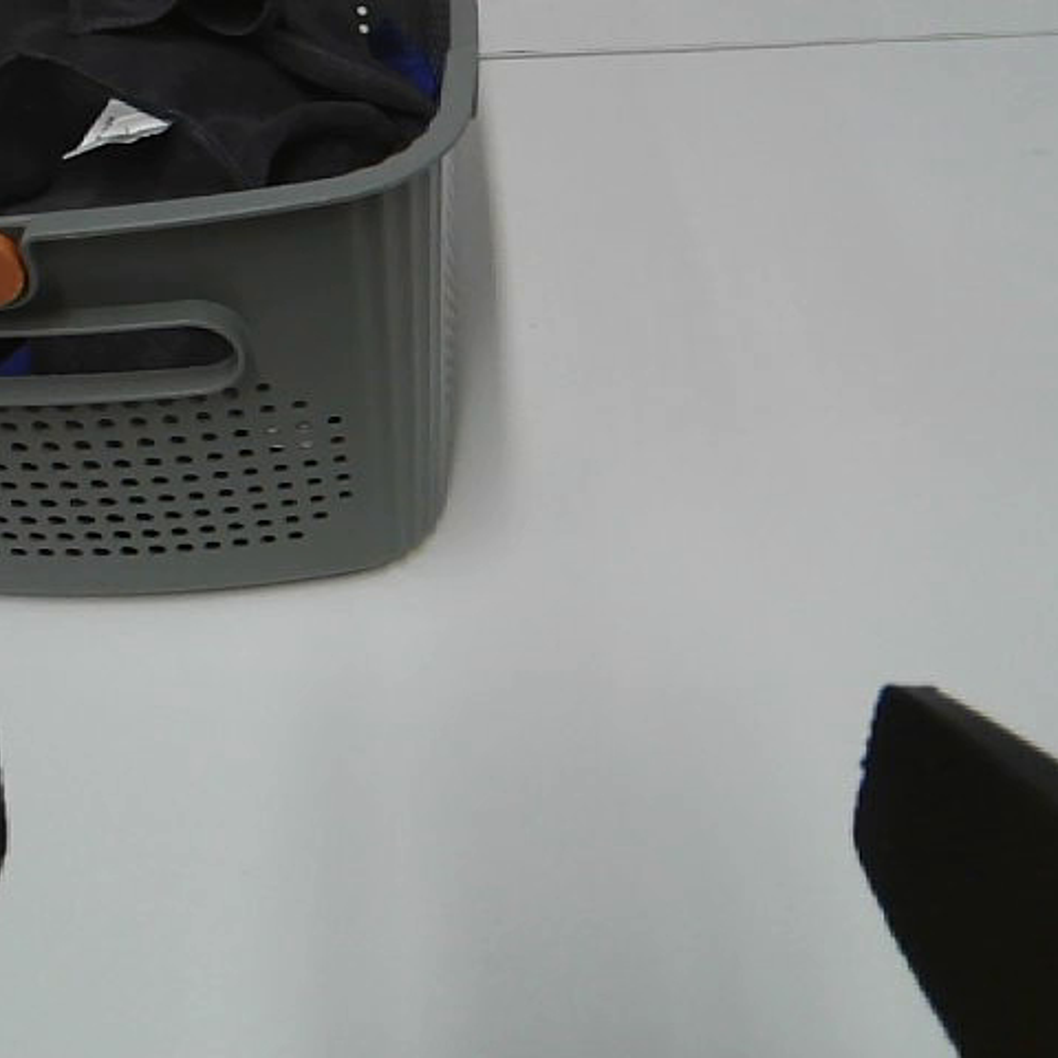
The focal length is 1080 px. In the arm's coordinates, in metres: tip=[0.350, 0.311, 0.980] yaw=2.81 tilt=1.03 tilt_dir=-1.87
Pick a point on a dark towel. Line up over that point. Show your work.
Dark towel: at (175, 91)
Spot straight below the gripper: below the image
Offset right in the image ≈ -0.116 m
Offset up in the image ≈ 0.373 m
Image right, in the arm's axes = (cos(yaw), sin(yaw)) = (cos(2.81), sin(2.81)) = (-0.946, 0.326)
Image up, in the arm's axes = (-sin(yaw), cos(yaw)) = (-0.326, -0.946)
Move = offset right × image right + offset up × image up = -0.116 × (-0.946, 0.326) + 0.373 × (-0.326, -0.946) = (-0.012, -0.391) m
Target = tip + move = (0.350, 0.311) + (-0.012, -0.391) = (0.338, -0.080) m
Length of the move = √((-0.012)² + (-0.391)²) = 0.391 m
Lined up before the move (within 0.02 m)? 0.391 ≥ 0.02, so no
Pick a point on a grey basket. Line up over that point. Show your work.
Grey basket: at (153, 472)
Spot straight below the gripper: below the image
Offset right in the image ≈ -0.100 m
Offset up in the image ≈ 0.180 m
Image right, in the arm's axes = (cos(yaw), sin(yaw)) = (cos(2.81), sin(2.81)) = (-0.946, 0.326)
Image up, in the arm's axes = (-sin(yaw), cos(yaw)) = (-0.326, -0.946)
Move = offset right × image right + offset up × image up = -0.100 × (-0.946, 0.326) + 0.180 × (-0.326, -0.946) = (0.036, -0.203) m
Target = tip + move = (0.350, 0.311) + (0.036, -0.203) = (0.386, 0.108) m
Length of the move = √(0.036² + (-0.203)²) = 0.206 m
Lined up before the move (within 0.02 m)? 0.206 ≥ 0.02, so no
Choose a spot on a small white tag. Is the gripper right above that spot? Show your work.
Small white tag: at (117, 124)
Spot straight below the gripper: below the image
Offset right in the image ≈ -0.125 m
Offset up in the image ≈ 0.317 m
Image right, in the arm's axes = (cos(yaw), sin(yaw)) = (cos(2.81), sin(2.81)) = (-0.946, 0.326)
Image up, in the arm's axes = (-sin(yaw), cos(yaw)) = (-0.326, -0.946)
Move = offset right × image right + offset up × image up = -0.125 × (-0.946, 0.326) + 0.317 × (-0.326, -0.946) = (0.015, -0.341) m
Target = tip + move = (0.350, 0.311) + (0.015, -0.341) = (0.365, -0.030) m
Length of the move = √(0.015² + (-0.341)²) = 0.341 m
Lined up (within 0.02 m)? 0.341 ≥ 0.02, so no
